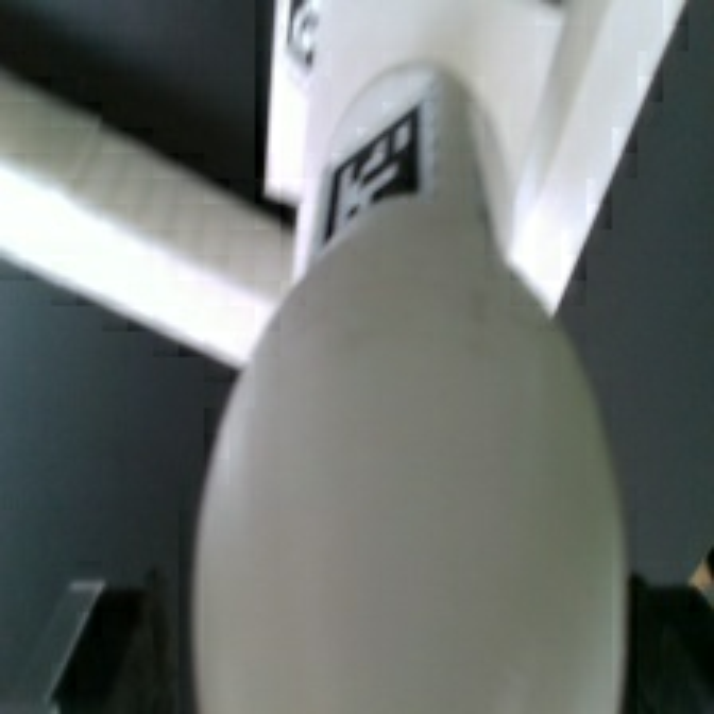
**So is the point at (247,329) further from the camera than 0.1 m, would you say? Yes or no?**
Yes.

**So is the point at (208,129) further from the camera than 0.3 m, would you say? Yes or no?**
No.

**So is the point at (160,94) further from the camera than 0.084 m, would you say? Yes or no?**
Yes.

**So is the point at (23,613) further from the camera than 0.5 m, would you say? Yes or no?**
No.

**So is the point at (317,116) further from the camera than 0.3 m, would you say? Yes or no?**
No.

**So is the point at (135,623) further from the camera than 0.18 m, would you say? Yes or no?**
No.

